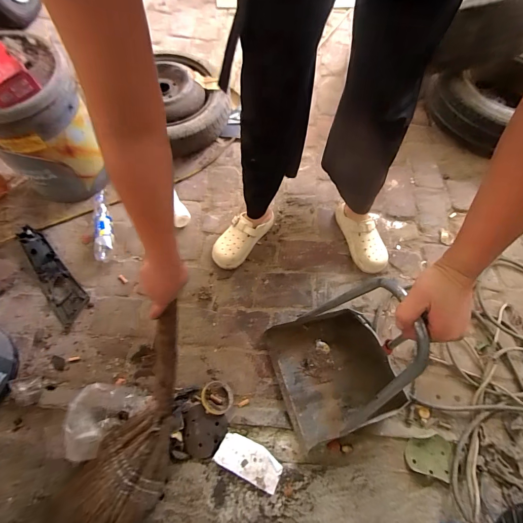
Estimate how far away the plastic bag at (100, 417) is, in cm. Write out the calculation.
Edges: (65, 458), (137, 387)
Physical size ≈ 23.6 cm
Size in pixels = √((137 - 65)² + (458 - 387)²) = 101 px
Focal length ≈ 310 px
Distance = focal length × physical size / size in pixels = 310 × 23.6 / 101 = 72.4 cm
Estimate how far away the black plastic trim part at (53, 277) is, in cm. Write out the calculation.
Edges: (21, 228), (78, 315)
Physical size ≈ 30.6 cm
Size in pixels = √((78 - 21)² + (315 - 228)²) = 104 px
Distance = focal length × physical size / size in pixels = 310 × 30.6 / 104 = 91.2 cm
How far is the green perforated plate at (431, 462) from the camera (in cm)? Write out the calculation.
Edges: (404, 456), (453, 456)
Physical size ≈ 11.9 cm
Size in pixels = 453 - 404 = 49 px
Distance = focal length × physical size / size in pixels = 310 × 11.9 / 49 = 75.3 cm
